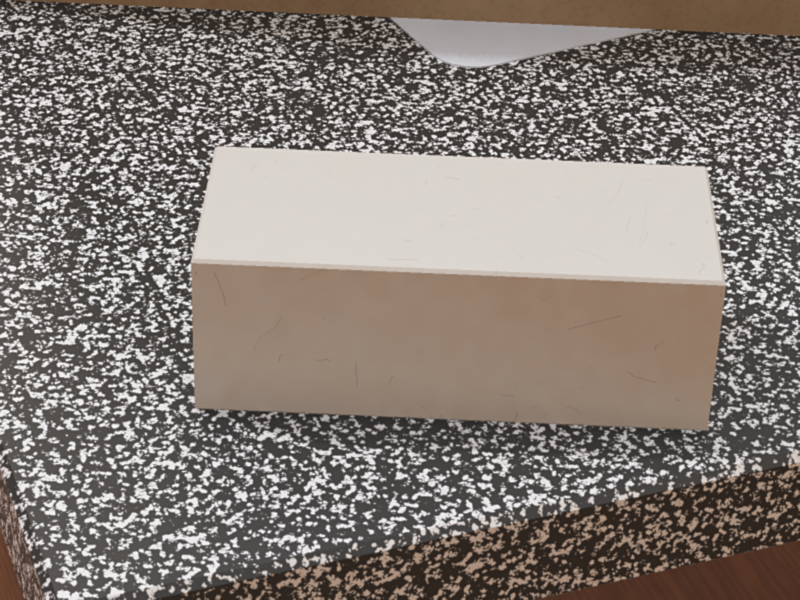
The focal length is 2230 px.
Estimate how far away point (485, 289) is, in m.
0.530
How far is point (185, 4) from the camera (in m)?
0.739
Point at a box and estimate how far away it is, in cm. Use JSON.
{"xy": [457, 288], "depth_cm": 53.0}
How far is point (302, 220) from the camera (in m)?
0.545
